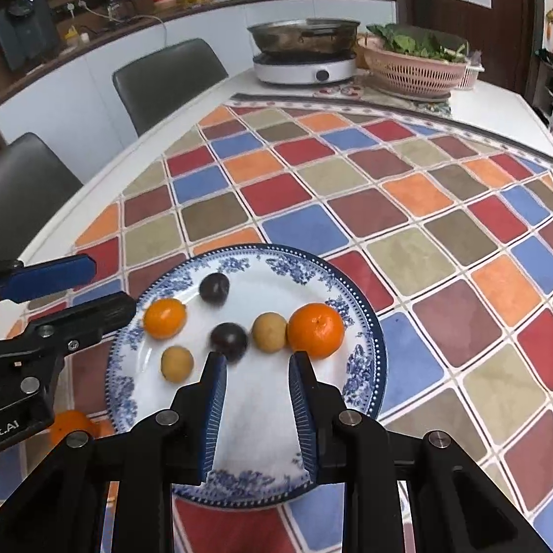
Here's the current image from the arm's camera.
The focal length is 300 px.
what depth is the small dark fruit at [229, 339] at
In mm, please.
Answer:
Approximately 214 mm.
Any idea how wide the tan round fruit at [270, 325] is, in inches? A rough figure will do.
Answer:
About 1 in.
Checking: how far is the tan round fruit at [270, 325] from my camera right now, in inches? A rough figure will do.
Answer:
8 in or so.
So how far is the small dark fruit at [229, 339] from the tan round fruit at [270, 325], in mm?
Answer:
Just about 31 mm.
